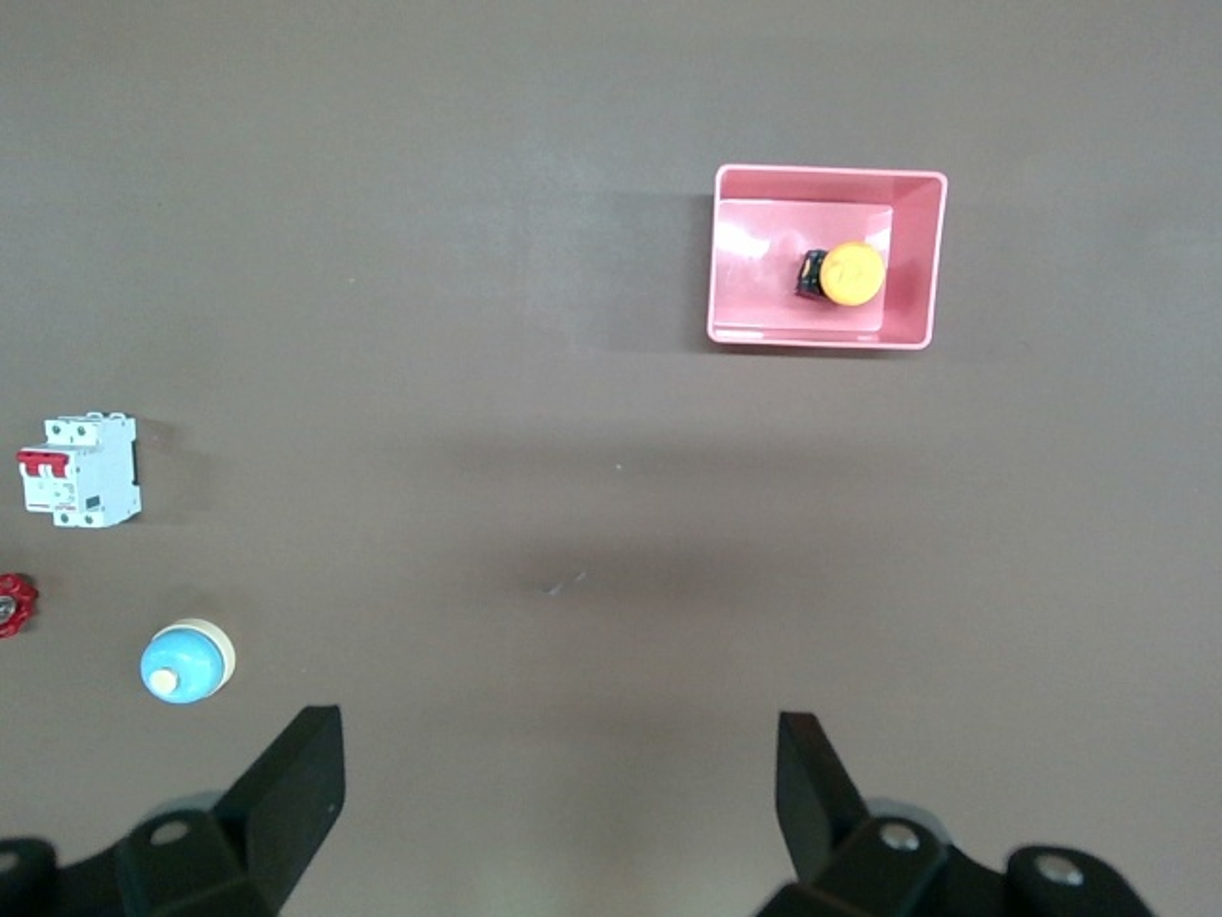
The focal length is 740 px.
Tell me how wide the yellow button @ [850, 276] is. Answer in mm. 39mm
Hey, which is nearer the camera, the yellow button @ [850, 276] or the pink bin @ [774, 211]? the yellow button
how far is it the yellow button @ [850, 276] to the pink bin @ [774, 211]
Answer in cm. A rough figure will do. 10cm
